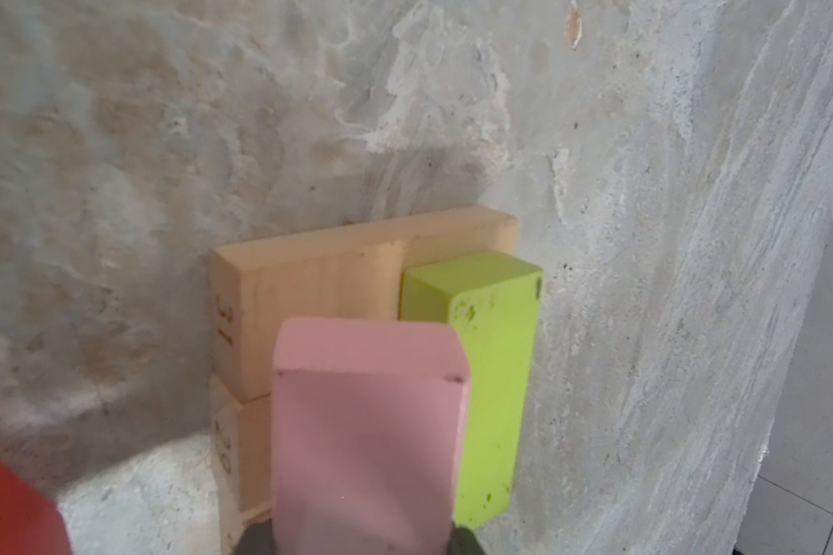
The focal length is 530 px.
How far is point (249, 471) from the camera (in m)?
0.104
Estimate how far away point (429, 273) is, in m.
0.111
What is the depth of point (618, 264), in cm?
20.2
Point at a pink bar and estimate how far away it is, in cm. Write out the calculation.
Location: (370, 382)
Edge pixels: (273, 492), (453, 499)
Apparent size = √((453 − 273)² + (499 − 492)²) = 180 px
Real size ≈ 2.8 cm
Distance = focal length × real size ÷ apparent size = 530 × 2.8 ÷ 180 = 8.2 cm
